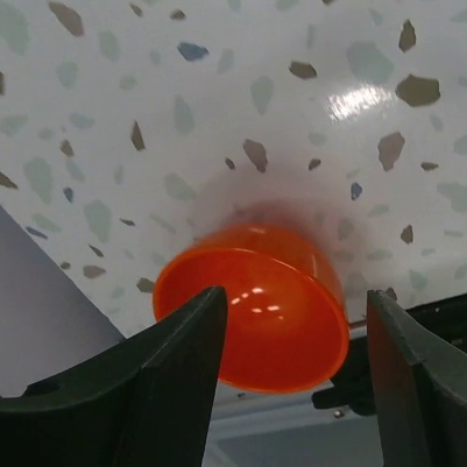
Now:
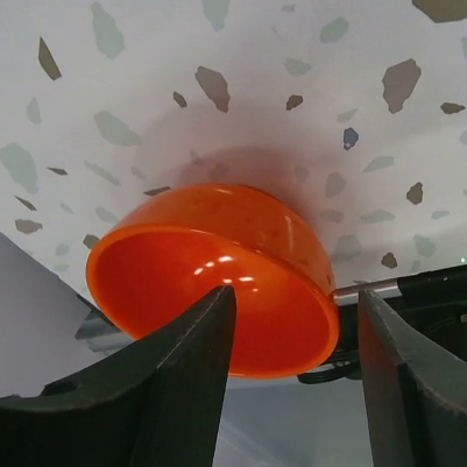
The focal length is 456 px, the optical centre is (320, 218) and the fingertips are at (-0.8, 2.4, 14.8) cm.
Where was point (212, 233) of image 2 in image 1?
[250, 250]
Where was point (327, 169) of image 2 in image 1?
[339, 216]
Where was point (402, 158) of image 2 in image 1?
[395, 206]
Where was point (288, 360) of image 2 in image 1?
[305, 375]
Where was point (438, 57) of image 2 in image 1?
[416, 130]
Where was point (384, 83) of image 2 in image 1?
[379, 149]
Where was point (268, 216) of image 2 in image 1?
[295, 244]
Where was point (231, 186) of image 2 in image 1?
[264, 227]
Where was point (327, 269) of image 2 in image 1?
[341, 297]
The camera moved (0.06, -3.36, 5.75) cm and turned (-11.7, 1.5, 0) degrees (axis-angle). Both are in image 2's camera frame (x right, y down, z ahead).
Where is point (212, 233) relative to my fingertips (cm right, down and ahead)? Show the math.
Same point in image 1: (250, 250)
Lens distortion: small
Without the rotation = (250, 250) rotated by (11.7, -1.5, 0) degrees = (237, 156)
Shift in y = 156 − 233 = -77 px
Pixels from centre = 156 − 218 = -62 px
Depth = (focal length × move down − pixels from centre × move ahead) / shift = (456 × (-3.36) − (-62) × 5.75) / (-77) = (-1532.16 − (-356.5)) / (-77) = -1175.66 / (-77) = 15.3 cm
Right of the camera = (x − centre x) × depth / focal length = (212 − 320) × 15.3 / 456 = -3.6 cm
Down from the camera = (y − centre y) × depth / focal length = (233 − 218) × 15.3 / 456 = 0.5 cm
From the fingertips = (right, down, depth) − fingertips = (-3.6, 0.5, 15.3) − (-0.8, 2.4, 14.8) = (-2.8, -1.9, 0.5) cm
Would closing now pinch that exact spot? no
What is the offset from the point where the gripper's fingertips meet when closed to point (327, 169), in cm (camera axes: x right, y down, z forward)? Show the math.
Same point in image 1: (339, 216)
Lens distortion: small
Without the rotation = (339, 216) rotated by (11.7, -1.5, 0) degrees = (327, 122)
Shift in y = 122 − 169 = -47 px
Pixels from centre = 122 − 218 = -96 px
Depth = (focal length × move down − pixels from centre × move ahead) / shift = (456 × (-3.36) − (-96) × 5.75) / (-47) = (-1532.16 − (-552)) / (-47) = -980.16 / (-47) = 20.9 cm
Right of the camera = (x − centre x) × depth / focal length = (327 − 320) × 20.9 / 456 = 0.3 cm
Down from the camera = (y − centre y) × depth / focal length = (169 − 218) × 20.9 / 456 = -2.2 cm
From the fingertips = (right, down, depth) − fingertips = (0.3, -2.2, 20.9) − (-0.8, 2.4, 14.8) = (1.1, -4.6, 6.1) cm
Would closing now pinch that exact spot? no
